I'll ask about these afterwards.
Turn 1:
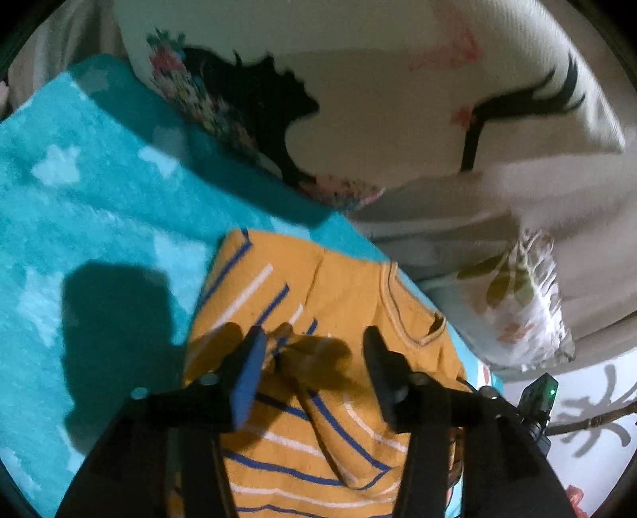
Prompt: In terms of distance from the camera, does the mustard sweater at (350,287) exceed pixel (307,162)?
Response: yep

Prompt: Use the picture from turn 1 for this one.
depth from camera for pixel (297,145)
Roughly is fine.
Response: about 16 centimeters

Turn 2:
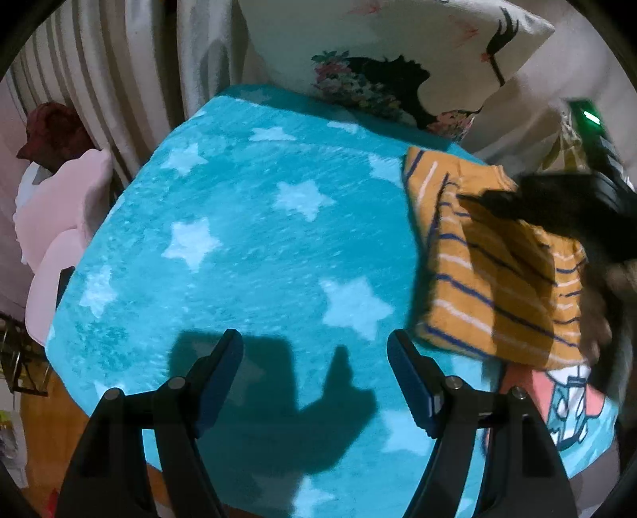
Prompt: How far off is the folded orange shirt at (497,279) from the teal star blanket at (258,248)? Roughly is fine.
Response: about 21 centimeters

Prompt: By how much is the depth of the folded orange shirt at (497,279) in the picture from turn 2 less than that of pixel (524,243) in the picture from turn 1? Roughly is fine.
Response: 3 centimeters

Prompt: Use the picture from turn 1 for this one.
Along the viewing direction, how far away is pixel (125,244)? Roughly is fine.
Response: about 13 centimeters

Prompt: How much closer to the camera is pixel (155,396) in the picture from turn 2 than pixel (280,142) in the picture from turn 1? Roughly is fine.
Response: 10 centimeters

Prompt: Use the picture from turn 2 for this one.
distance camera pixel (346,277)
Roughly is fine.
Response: about 20 centimeters

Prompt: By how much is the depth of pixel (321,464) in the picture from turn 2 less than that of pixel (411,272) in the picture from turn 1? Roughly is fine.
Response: 22 centimeters

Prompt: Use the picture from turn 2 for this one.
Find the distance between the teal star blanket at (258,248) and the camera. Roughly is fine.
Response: about 20 centimeters

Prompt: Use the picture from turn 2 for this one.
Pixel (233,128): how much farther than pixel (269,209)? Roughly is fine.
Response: about 4 centimeters

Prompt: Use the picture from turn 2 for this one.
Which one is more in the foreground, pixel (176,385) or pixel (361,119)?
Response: pixel (176,385)

